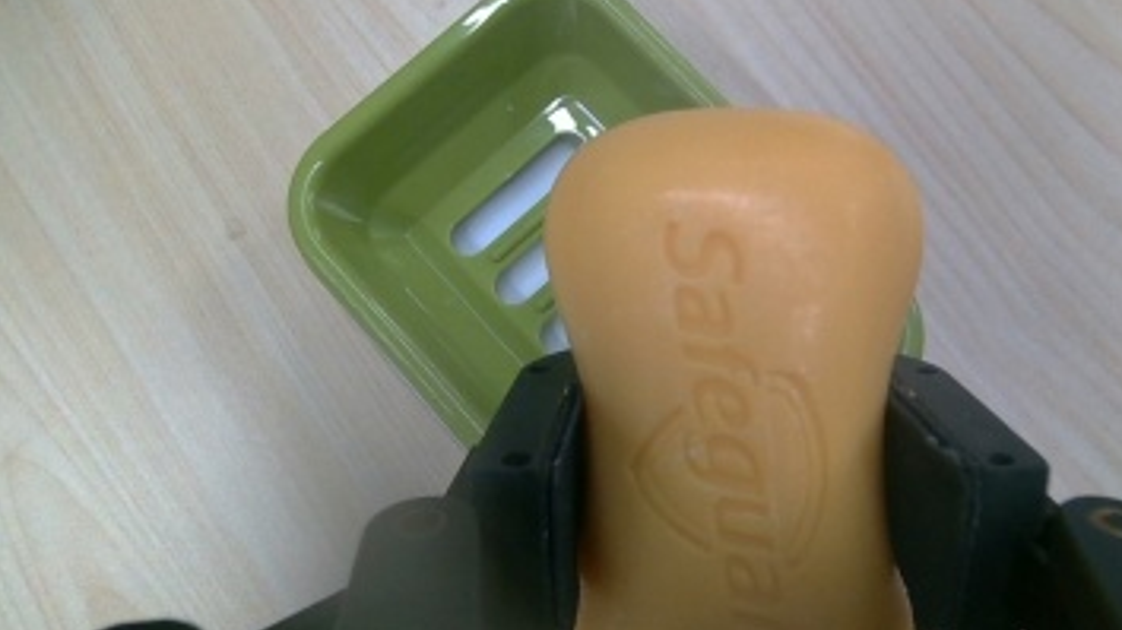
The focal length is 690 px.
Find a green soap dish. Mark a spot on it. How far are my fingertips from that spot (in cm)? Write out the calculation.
Where the fingertips would meet: at (718, 403), depth ≈ 11.2 cm
Green soap dish: at (426, 175), depth ≈ 17.2 cm
Forward = object depth - fingertip depth = 17.2 - 11.2 = 6.0 cm
Right of the fingertips ≈ -6.8 cm
Down from the fingertips ≈ -5.4 cm
Straight-line distance = √(forward² + right² + down²) = √(6.0² + (-6.8)² + (-5.4)²) = 10.6 cm
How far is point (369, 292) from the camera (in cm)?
14.8
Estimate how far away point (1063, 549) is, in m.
0.065
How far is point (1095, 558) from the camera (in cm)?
6.1
